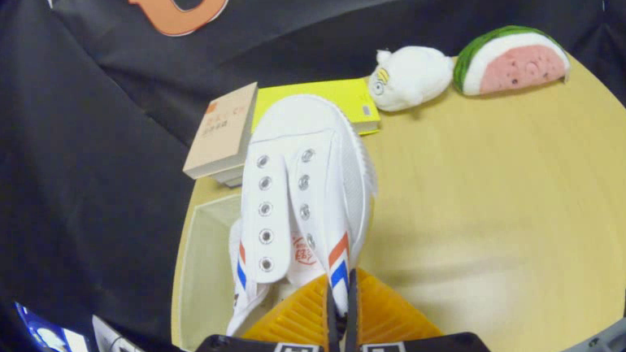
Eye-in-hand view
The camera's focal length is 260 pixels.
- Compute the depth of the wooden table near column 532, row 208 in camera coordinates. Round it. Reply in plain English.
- The distance between the camera and the wooden table near column 532, row 208 comes out to 30cm.
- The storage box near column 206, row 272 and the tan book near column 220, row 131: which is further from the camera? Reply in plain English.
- Given the storage box near column 206, row 272 and the tan book near column 220, row 131, the farther one from the lens is the tan book.
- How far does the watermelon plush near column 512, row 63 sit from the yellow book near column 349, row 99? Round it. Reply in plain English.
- Measured in 3D, the distance from the yellow book near column 349, row 99 to the watermelon plush near column 512, row 63 is 37cm.
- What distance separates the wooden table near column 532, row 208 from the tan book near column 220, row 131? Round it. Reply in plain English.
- The direct distance between the wooden table near column 532, row 208 and the tan book near column 220, row 131 works out to 64cm.
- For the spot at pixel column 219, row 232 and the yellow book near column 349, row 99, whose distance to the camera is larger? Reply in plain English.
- Comparing how far the spot at pixel column 219, row 232 and the yellow book near column 349, row 99 are from the camera, the farther is the yellow book near column 349, row 99.
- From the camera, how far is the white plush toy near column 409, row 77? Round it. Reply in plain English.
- The distance between the lens and the white plush toy near column 409, row 77 is 46cm.
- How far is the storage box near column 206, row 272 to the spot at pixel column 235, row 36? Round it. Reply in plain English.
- The Euclidean distance from the storage box near column 206, row 272 to the spot at pixel column 235, row 36 measures 71cm.
